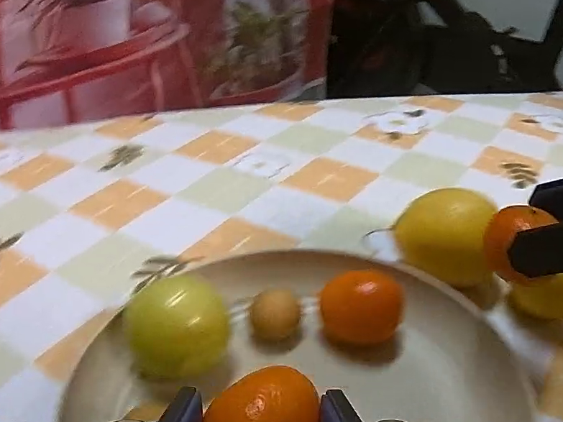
Question: When resizing the outline of the small tan fruit at (x=276, y=315) to match the green apple, would a scale factor below 1 be an error? Answer in JSON.
Answer: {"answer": "yes"}

Question: If you guide a person facing the camera toward the green apple by clock directions, with 12 straight ahead, is it closer to 9 o'clock or 3 o'clock? Answer in JSON.
Answer: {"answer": "3 o'clock"}

Question: Which is less likely to get stuck when fed through a small hole, the green apple or the small tan fruit at (x=276, y=315)? Answer in JSON.
Answer: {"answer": "the small tan fruit"}

Question: If something is placed just right of the small tan fruit at (x=276, y=315) in the picture, is it on the side of the small tan fruit at (x=276, y=315) that faces the green apple? Answer in JSON.
Answer: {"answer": "no"}

